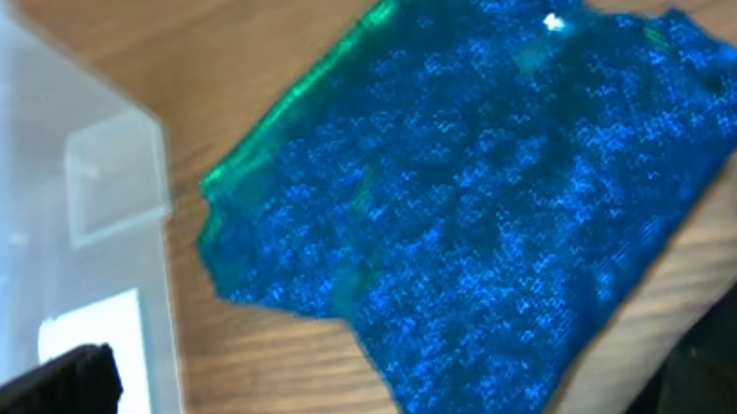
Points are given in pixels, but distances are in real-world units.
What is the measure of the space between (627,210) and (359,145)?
136mm

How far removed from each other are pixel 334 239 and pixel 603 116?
147mm

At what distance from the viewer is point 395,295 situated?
29.0 cm

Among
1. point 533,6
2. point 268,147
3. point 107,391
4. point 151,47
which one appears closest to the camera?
point 107,391

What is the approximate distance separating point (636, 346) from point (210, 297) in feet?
0.73

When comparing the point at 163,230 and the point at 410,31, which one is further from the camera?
the point at 163,230

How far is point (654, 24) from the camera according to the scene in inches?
10.99

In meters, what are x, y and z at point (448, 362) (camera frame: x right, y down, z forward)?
(0.037, 0.072, 0.277)

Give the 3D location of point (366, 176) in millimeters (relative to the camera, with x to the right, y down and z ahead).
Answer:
(-1, -16, 308)

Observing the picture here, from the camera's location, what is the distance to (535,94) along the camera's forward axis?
0.29 meters

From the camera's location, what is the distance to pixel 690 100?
25.9cm

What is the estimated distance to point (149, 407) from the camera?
1.109ft

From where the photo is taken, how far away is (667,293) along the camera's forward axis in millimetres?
261

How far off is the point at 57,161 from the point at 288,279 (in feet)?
0.66

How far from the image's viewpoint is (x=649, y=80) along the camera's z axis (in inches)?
10.51

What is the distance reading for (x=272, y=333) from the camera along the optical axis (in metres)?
0.32

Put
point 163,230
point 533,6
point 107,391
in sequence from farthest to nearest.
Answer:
point 163,230, point 533,6, point 107,391

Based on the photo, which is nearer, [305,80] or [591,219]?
[591,219]

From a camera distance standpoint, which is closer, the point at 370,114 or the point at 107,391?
the point at 107,391

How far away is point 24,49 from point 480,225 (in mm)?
235

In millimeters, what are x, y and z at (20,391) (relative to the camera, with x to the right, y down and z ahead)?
(-44, 23, 77)

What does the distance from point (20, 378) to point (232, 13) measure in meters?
0.34

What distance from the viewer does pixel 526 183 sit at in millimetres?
278
